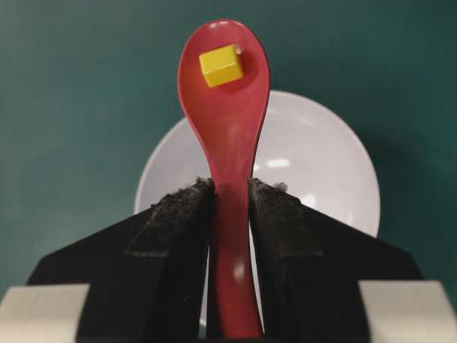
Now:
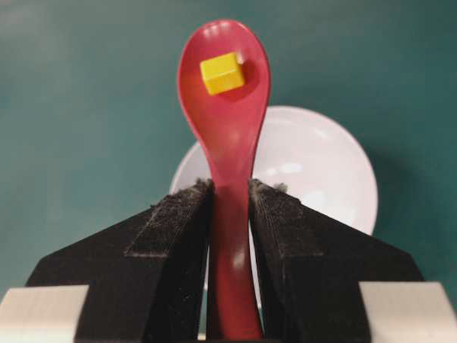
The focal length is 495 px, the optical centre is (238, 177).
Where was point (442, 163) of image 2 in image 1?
[448, 153]
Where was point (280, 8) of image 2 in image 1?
out of view
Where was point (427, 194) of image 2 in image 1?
[432, 189]
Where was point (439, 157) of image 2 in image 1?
[444, 146]
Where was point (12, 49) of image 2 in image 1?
out of view
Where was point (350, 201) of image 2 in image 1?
[348, 205]
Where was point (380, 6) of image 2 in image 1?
out of view
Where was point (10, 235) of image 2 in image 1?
out of view
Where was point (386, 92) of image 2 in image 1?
[384, 70]
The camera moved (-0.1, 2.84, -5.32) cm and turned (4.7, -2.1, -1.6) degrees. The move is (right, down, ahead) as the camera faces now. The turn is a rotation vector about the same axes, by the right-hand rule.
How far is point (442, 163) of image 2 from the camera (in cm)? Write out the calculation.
In image 1: (448, 153)
Lens distortion: small
Without the rotation = (448, 153) rotated by (-4.7, 2.1, 1.6) degrees = (470, 200)
Parallax in y = 200 - 163 = 37 px
Pixels from centre = 200 - 177 = 23 px
Depth = (focal length × move down - pixels from centre × move ahead) / parallax = (495 × 2.84 - 23 × (-5.32)) / 37 = (1405.8 - (-122.36)) / 37 = 1528.16 / 37 = 41.3 cm
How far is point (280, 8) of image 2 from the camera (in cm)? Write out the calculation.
In image 1: out of view, so can't triangulate
Depth by eye ≈ 52.5 cm
